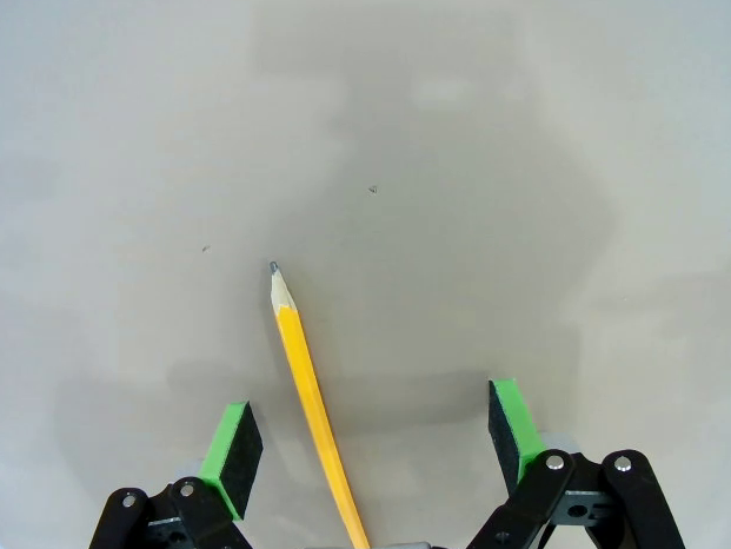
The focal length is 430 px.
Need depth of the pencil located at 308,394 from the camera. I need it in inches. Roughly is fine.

Approx. 6 in

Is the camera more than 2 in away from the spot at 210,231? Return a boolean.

True

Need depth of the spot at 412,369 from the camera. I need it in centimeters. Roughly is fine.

Approx. 15 cm

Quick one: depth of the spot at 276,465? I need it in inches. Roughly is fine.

Approx. 6 in

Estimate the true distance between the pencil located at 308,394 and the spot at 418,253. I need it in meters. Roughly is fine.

Approx. 0.06 m

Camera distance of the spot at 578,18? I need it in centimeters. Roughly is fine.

Approx. 10 cm

